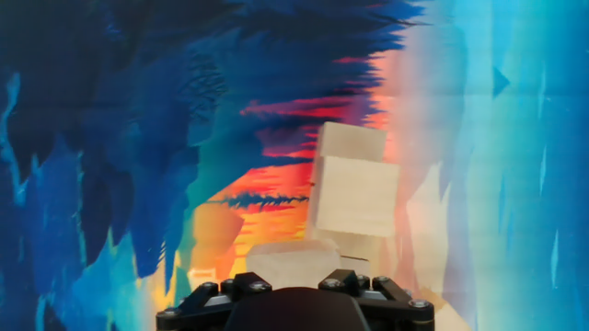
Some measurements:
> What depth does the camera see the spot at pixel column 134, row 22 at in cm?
43.6 cm
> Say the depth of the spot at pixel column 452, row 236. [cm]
45.7 cm
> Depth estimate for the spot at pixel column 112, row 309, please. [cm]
42.9 cm
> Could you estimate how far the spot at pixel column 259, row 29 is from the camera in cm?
44.4 cm
